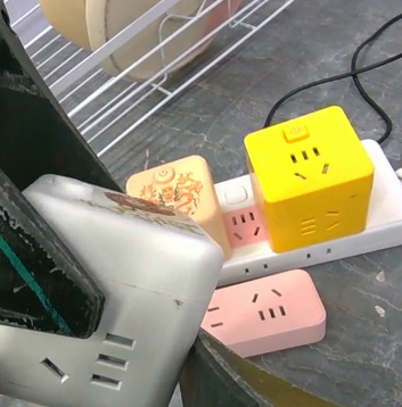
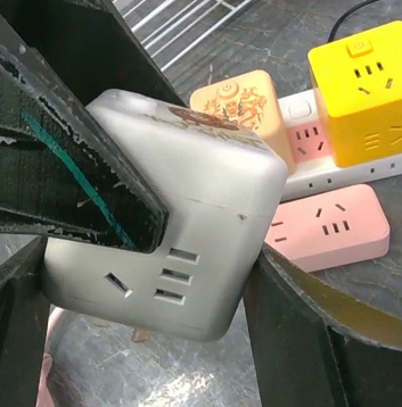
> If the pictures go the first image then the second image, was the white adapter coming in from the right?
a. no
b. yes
a.
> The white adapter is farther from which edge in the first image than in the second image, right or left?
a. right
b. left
a.
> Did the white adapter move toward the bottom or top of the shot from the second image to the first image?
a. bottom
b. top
a.
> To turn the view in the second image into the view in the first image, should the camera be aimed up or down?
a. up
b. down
a.
